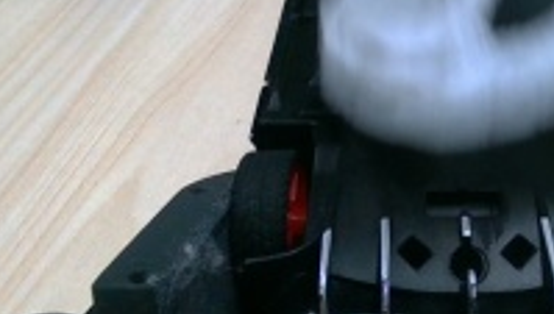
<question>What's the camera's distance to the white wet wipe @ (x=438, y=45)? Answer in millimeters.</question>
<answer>About 74 millimetres</answer>
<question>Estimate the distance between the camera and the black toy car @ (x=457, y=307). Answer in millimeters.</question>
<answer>About 69 millimetres</answer>
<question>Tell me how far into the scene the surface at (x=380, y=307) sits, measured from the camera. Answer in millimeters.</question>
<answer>About 70 millimetres</answer>
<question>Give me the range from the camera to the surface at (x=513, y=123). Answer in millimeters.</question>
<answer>About 77 millimetres</answer>
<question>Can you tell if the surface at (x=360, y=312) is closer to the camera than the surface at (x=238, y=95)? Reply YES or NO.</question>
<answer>YES</answer>
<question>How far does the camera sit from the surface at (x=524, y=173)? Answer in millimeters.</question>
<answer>About 76 millimetres</answer>
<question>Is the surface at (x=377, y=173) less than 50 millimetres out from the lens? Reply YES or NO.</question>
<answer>NO</answer>
